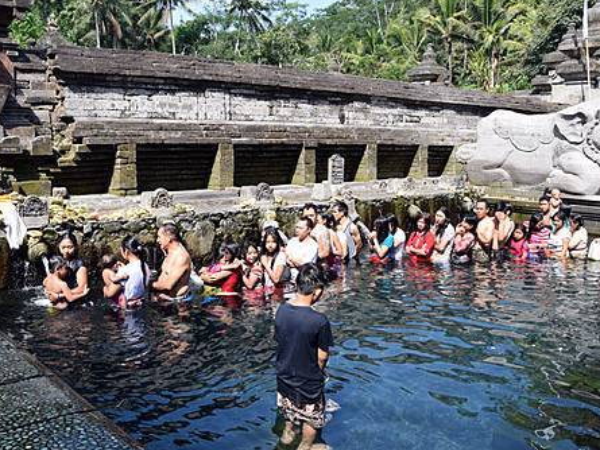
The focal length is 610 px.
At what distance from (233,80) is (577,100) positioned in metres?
13.9

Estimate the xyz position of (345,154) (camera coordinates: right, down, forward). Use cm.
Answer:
(133, -205, 1763)

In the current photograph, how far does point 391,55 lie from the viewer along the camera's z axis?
4311 cm

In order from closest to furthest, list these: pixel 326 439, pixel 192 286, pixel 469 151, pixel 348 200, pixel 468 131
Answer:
pixel 326 439, pixel 192 286, pixel 348 200, pixel 469 151, pixel 468 131

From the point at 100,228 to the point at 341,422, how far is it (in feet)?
20.9

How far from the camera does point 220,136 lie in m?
14.0

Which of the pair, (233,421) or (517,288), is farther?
(517,288)

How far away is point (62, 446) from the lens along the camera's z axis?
11.2 ft

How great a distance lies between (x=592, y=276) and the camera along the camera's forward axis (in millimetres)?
10092

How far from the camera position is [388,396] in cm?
555

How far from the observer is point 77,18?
37737 mm

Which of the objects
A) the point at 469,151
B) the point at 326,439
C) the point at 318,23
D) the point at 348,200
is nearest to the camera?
the point at 326,439

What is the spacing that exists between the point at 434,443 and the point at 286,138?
11575mm

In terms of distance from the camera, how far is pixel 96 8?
36.8 meters

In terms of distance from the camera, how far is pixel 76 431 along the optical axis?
3.60 metres

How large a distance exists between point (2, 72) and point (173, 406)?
1079cm

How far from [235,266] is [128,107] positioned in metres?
6.04

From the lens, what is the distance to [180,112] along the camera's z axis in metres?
13.9

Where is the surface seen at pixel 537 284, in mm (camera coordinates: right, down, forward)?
(3740, 946, 9617)

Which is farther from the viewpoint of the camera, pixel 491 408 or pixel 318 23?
pixel 318 23

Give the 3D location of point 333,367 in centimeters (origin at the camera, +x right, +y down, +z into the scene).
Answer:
(35, 147, 627)

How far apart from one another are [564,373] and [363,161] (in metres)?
12.3

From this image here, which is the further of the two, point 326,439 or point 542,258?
point 542,258
